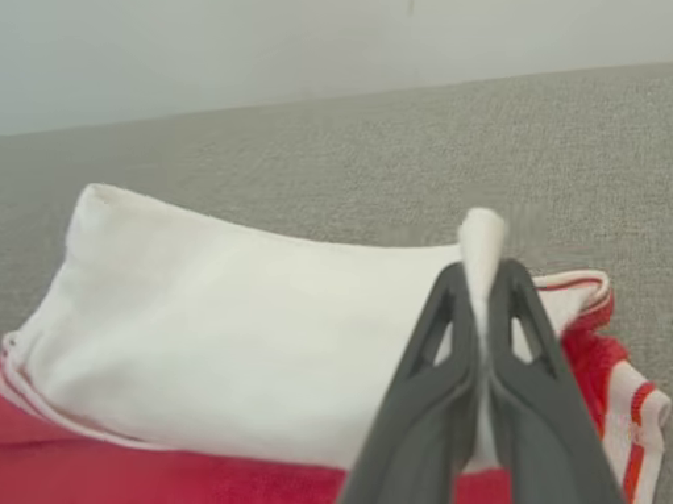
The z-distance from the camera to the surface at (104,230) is 16.5 cm.
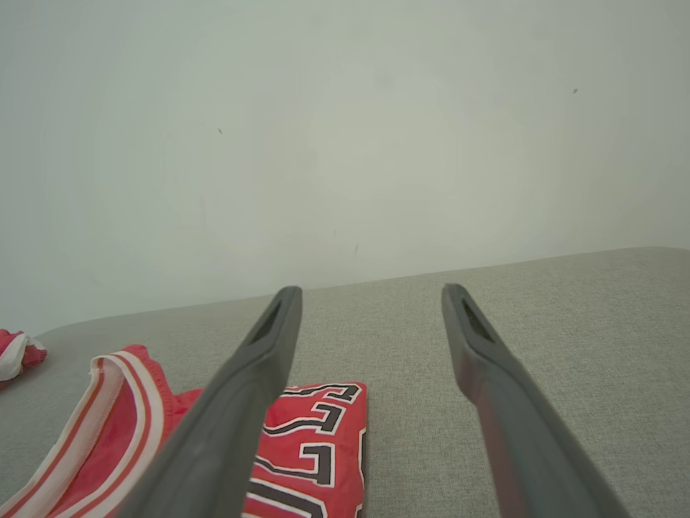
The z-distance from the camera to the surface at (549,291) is 36.2 cm.
